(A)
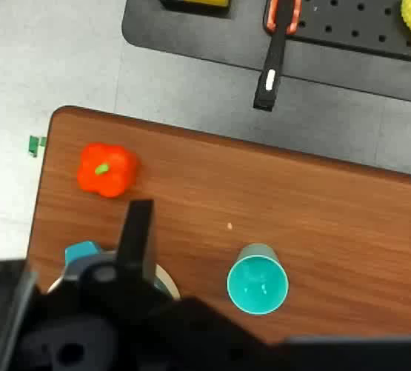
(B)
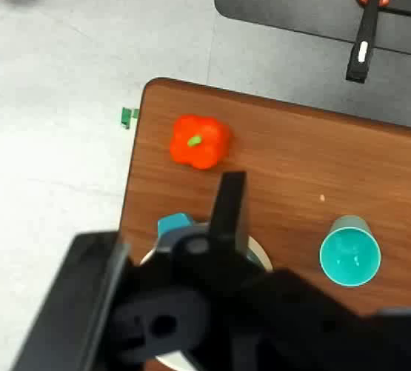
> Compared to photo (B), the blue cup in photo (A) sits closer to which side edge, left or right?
left
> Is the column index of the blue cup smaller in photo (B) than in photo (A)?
no
